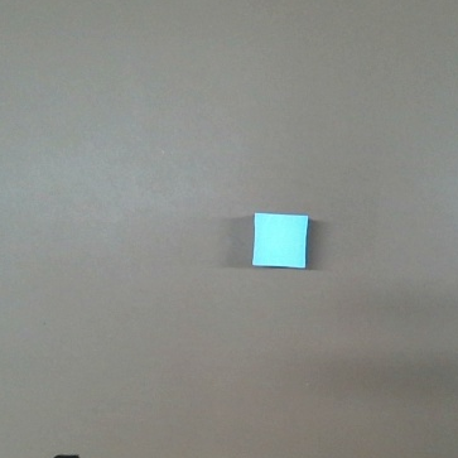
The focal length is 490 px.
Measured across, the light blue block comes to 57 millimetres.
